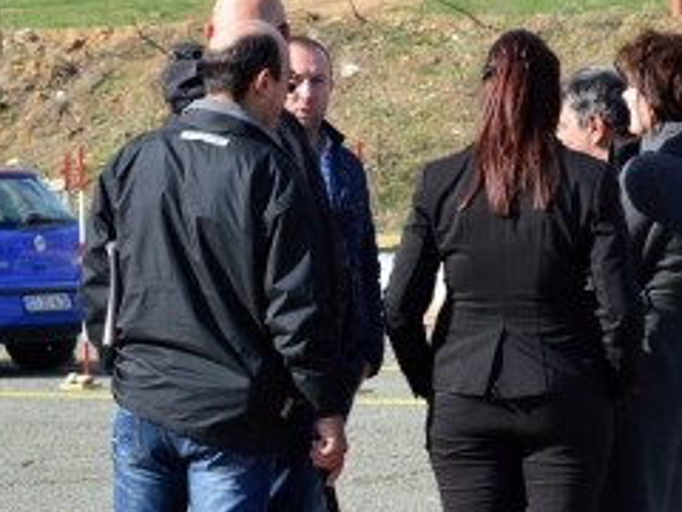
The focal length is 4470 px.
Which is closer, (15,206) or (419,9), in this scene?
(15,206)

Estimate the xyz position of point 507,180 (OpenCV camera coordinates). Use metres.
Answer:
(0.42, -0.19, 11.26)

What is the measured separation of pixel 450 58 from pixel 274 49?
48474 mm

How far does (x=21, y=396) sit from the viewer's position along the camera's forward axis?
30.2m

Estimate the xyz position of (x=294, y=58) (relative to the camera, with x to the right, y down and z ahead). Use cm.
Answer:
(-14, -57, 1303)

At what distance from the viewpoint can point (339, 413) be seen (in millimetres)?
11360

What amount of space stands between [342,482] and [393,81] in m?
37.4

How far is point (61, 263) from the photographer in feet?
110

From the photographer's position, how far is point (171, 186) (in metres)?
11.4

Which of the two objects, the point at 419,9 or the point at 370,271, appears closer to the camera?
the point at 370,271

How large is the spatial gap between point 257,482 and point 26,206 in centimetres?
2257

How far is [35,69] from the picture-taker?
6473 centimetres

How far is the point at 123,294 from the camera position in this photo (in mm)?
11603

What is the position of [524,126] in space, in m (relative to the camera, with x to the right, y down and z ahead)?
(0.46, -0.32, 11.25)

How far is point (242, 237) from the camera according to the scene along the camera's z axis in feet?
36.9

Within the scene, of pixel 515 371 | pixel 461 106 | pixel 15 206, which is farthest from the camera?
pixel 461 106

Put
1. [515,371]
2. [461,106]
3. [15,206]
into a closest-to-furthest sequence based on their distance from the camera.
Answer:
[515,371] < [15,206] < [461,106]

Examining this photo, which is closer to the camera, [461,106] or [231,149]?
[231,149]

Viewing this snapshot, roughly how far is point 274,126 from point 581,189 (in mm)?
855

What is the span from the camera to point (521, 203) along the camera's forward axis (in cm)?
1127

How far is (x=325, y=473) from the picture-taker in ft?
38.3

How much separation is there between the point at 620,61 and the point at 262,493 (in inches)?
69.2

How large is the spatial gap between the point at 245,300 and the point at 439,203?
0.60 metres
